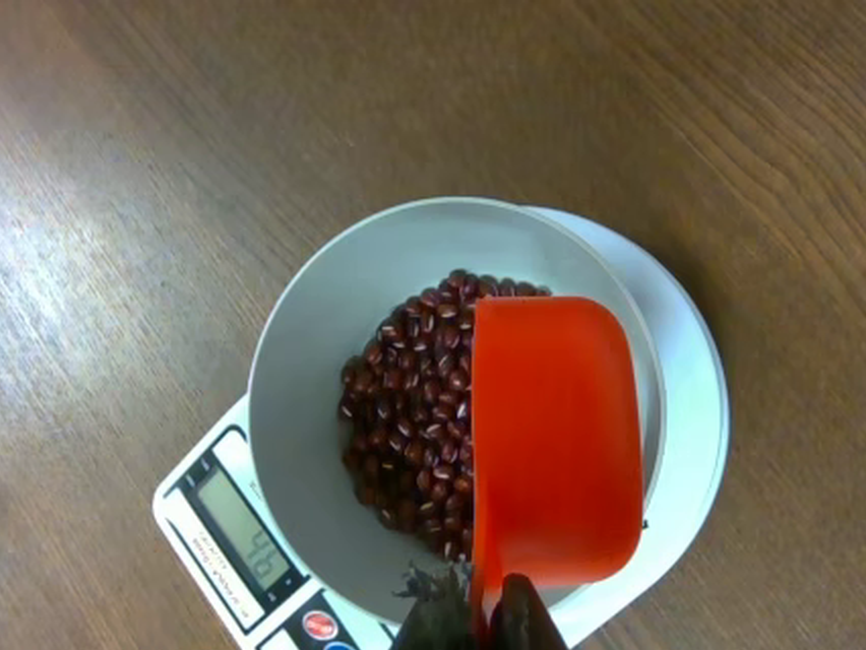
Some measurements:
Set the gripper width for the orange scoop: how wide is it, in centimetres? Digits only. 2.9
Which one is closer up, the orange scoop or the scale? orange scoop
What does the orange scoop measure lengthwise, in centimetres? Digits only. 5.0
How far from the camera would you say the white bowl is, in centimetres? Digits only. 20.3
Distance from the orange scoop at (558, 415) to the scale at (314, 642), in centimetres? Digits only. 19.7
